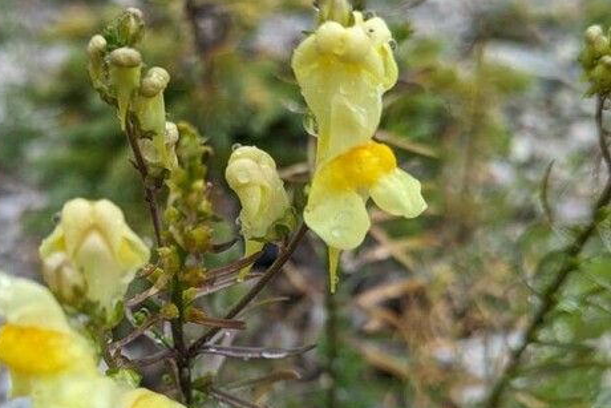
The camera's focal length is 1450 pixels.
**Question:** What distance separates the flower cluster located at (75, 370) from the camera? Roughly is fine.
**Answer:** The distance from the camera to the flower cluster located at (75, 370) is 0.16 meters.

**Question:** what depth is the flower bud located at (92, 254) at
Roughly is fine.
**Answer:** In camera coordinates, the flower bud located at (92, 254) has a depth of 0.15 meters.

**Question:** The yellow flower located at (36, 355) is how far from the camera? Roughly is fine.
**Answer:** Seen from the camera, the yellow flower located at (36, 355) lies at a depth of 0.15 meters.

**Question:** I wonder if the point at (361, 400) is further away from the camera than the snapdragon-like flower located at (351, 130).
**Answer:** yep

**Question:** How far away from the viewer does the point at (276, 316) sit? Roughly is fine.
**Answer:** The range from the camera to the point at (276, 316) is 0.30 meters.

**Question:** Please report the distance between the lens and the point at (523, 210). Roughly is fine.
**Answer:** In this image, the depth of the point at (523, 210) is roughly 0.33 meters.

